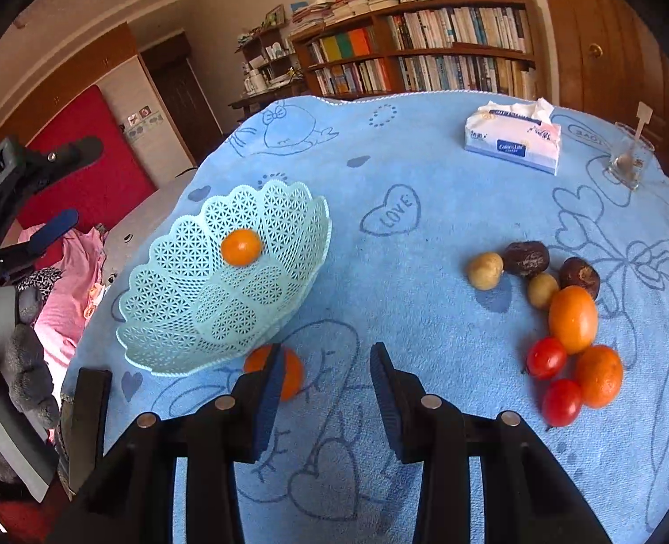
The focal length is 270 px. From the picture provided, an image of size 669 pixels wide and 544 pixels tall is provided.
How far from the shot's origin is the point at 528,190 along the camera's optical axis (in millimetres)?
229

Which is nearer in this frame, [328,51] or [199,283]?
[199,283]

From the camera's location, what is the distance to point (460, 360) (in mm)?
154

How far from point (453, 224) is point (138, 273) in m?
0.319

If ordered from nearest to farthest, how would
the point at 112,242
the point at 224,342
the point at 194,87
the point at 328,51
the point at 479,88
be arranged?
1. the point at 224,342
2. the point at 479,88
3. the point at 328,51
4. the point at 112,242
5. the point at 194,87

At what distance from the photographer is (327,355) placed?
0.183 meters

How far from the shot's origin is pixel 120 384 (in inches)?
7.87

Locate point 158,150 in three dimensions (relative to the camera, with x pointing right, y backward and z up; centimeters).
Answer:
(-225.7, -273.2, 159.8)

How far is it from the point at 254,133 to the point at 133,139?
11.368ft

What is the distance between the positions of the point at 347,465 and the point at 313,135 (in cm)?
48.4

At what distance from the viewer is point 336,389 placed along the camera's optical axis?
6.50 inches

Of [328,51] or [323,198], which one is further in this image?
[328,51]

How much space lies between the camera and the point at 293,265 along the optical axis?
24.8 cm

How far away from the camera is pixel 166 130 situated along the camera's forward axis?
2690 mm

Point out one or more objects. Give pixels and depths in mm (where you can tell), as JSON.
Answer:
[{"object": "spoon", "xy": [627, 162]}, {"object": "tissue box", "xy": [514, 138], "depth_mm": 242}, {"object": "larger orange", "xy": [293, 374], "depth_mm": 161}, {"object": "small orange", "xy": [241, 247], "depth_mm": 251}, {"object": "mandarin", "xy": [599, 377]}, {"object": "basket", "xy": [189, 308], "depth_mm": 249}]

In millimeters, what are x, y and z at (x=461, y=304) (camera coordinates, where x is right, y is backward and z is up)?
(92, -180, -23)

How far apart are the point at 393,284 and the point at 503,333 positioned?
0.092m

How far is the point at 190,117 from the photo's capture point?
4263 mm
